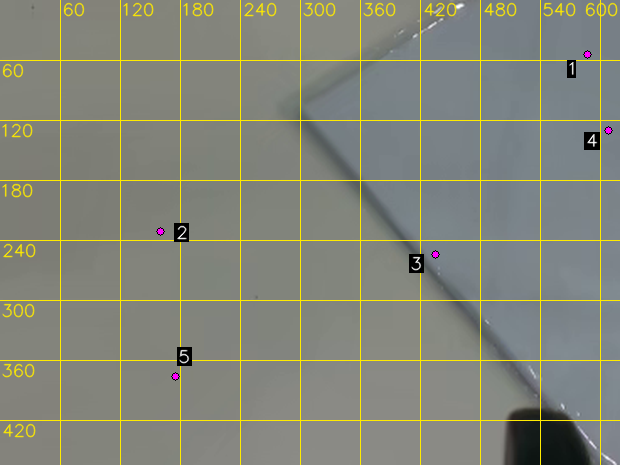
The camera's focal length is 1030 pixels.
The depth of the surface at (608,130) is 566 mm.
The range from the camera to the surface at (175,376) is 489 mm.
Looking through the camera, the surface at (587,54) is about 585 mm away.
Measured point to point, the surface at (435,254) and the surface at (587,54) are 159 mm apart.
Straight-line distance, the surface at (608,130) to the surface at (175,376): 272 mm.
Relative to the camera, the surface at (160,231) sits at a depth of 517 mm.
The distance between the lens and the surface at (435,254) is 526 mm.
